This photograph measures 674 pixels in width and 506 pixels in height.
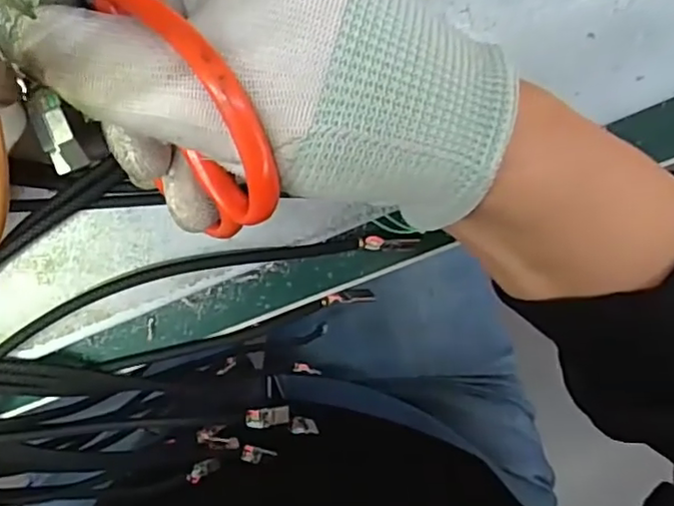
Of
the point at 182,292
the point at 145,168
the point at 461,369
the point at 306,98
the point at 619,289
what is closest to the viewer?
the point at 306,98

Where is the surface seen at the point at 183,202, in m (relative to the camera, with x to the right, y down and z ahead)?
(-0.042, -0.013, 0.162)

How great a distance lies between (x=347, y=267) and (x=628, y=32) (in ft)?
0.411

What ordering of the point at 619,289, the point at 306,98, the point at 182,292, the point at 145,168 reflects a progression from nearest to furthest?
1. the point at 306,98
2. the point at 145,168
3. the point at 619,289
4. the point at 182,292

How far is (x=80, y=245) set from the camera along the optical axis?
0.681 ft

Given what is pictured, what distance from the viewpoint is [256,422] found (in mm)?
281

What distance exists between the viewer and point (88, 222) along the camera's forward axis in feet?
0.678

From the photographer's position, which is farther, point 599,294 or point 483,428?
point 483,428

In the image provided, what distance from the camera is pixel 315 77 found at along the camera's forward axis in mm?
133

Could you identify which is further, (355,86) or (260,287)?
(260,287)

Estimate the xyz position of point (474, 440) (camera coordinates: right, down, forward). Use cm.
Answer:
(8.8, 12.5, 45.5)

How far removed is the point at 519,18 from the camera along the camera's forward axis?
22.1 cm

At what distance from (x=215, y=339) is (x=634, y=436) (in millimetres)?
139

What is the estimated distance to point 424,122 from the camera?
140mm

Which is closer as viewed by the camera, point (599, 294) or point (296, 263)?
point (599, 294)

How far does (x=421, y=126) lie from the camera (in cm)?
14.0

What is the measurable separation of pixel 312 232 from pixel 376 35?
9.7 centimetres

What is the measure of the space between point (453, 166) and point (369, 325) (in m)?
0.328

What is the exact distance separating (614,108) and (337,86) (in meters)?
0.139

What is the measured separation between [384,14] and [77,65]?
7.1 cm

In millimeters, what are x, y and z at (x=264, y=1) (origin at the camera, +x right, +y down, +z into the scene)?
(-16, -55, 132)

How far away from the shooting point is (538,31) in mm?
223

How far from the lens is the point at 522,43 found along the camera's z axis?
0.222 metres
